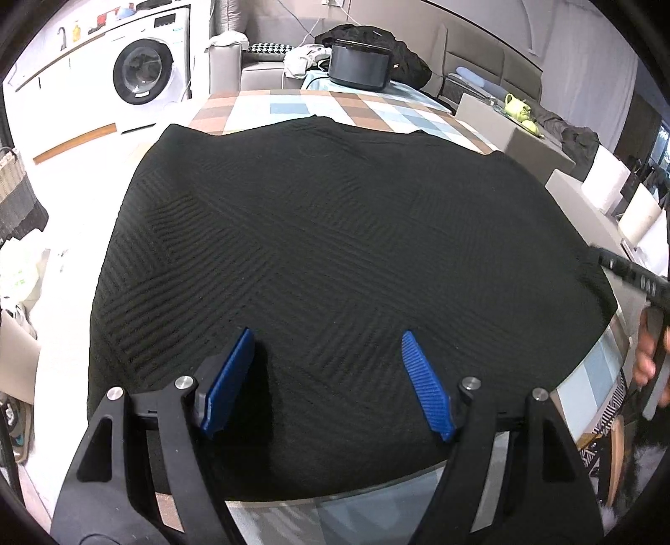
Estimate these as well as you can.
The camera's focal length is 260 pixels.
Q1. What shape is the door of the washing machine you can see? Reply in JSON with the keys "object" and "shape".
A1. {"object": "washing machine door", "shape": "round"}

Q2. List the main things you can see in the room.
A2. Black fabric, checked table, washing machine, sofa, paper rolls, yellow-green teapot, gripper fingers

Q3. Estimate how far from the lens the spot at pixel <295, 229> is. Tell me briefly.
A3. About 176 mm from the camera.

Q4. Camera-to-black cloth at pixel <335, 252> range? Tell me briefly.
A4. The black cloth at pixel <335, 252> sits about 168 mm away.

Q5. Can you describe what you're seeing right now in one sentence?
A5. I see a dark textured piece of fabric spread out on a table with a checked covering, in a bright room with a washing machine and a grey sofa behind it, and my gripper's blue-tipped fingers in front.

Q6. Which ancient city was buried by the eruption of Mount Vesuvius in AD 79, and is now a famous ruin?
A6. Pompeii

Q7. Which is closest to the camera between the spot at pixel <358, 380> and the spot at pixel <295, 474>? Tell me briefly.
A7. The spot at pixel <295, 474> is the nearer one.

Q8. Identify whichever of the checked table at pixel <293, 107> and the spot at pixel <161, 294> lies farther from the camera. Tell me briefly.
A8. The checked table at pixel <293, 107>, I'd say.

